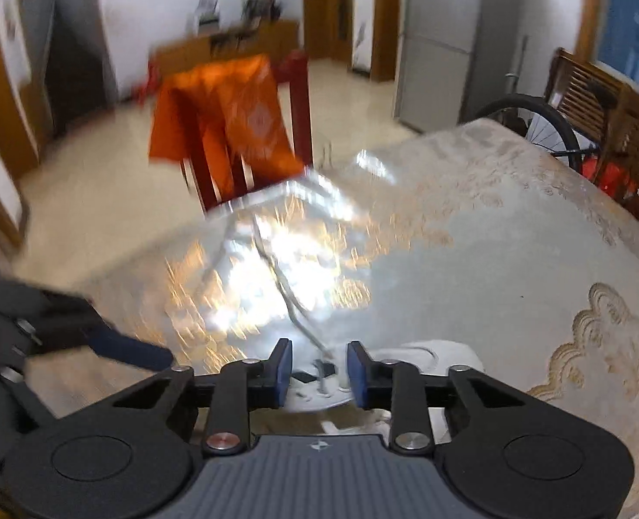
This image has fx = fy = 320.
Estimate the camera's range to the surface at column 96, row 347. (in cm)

15.4

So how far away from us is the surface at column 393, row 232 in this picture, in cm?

31.6

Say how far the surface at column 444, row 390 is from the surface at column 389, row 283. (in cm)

19.4

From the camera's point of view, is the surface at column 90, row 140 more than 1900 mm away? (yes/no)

Yes

